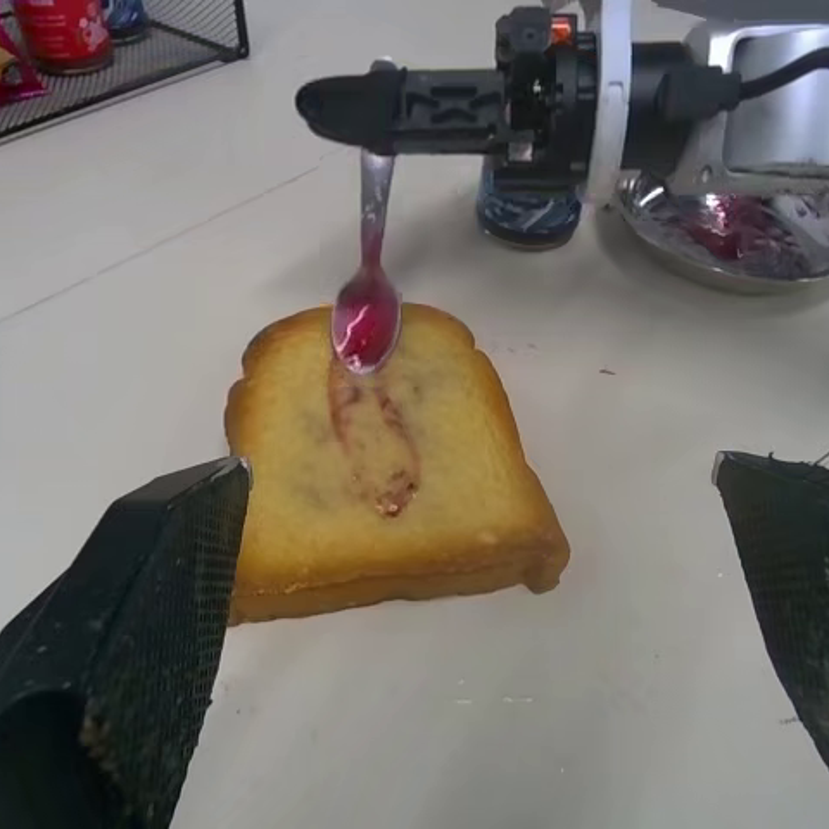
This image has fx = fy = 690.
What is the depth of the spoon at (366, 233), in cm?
26.5
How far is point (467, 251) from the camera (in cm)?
35.4
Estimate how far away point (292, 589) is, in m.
0.202
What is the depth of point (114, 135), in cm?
42.3
